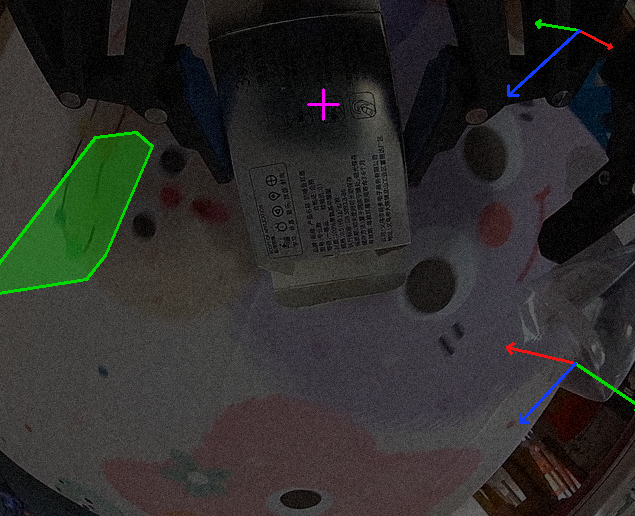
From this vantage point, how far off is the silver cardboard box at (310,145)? 9.5cm
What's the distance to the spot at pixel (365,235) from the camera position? 10.9cm
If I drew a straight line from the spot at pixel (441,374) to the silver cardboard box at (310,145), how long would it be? 17.6cm
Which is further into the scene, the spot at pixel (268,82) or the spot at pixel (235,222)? The spot at pixel (235,222)
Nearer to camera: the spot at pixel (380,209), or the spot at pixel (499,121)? The spot at pixel (380,209)
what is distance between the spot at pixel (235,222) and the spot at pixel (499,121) 17.2cm
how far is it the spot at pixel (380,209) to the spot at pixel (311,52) 5.6cm
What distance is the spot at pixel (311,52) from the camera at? 8.0cm
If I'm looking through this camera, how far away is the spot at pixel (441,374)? 19.4cm
